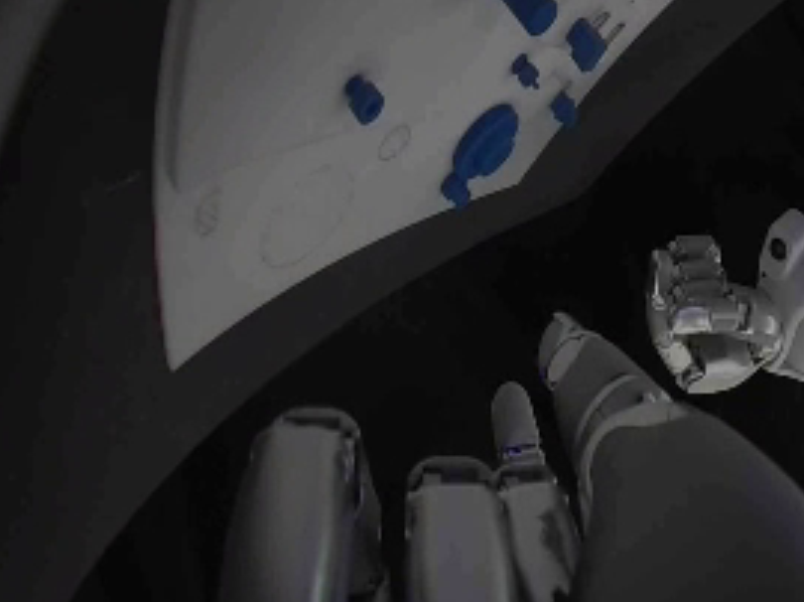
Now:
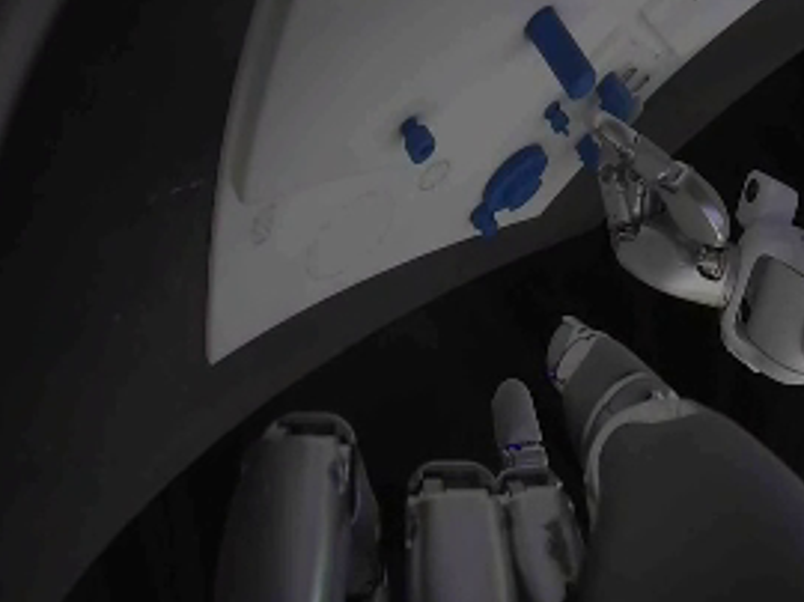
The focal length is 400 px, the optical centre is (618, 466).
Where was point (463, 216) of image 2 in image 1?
[432, 187]
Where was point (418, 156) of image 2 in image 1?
[365, 116]
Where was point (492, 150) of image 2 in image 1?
[457, 111]
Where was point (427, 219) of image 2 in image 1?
[392, 192]
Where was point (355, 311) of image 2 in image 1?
[326, 299]
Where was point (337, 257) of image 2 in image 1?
[296, 242]
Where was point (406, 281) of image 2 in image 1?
[378, 263]
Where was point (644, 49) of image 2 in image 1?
out of view
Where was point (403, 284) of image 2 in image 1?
[375, 266]
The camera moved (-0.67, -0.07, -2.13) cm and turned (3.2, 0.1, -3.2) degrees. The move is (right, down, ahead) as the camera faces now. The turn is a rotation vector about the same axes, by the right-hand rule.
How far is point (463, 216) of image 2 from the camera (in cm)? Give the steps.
In image 1: (432, 187)
Lens distortion: too large to triangulate
Estimated depth ≈ 30.2 cm
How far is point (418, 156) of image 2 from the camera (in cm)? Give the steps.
In image 1: (365, 116)
Lens distortion: too large to triangulate
Estimated depth ≈ 14.7 cm
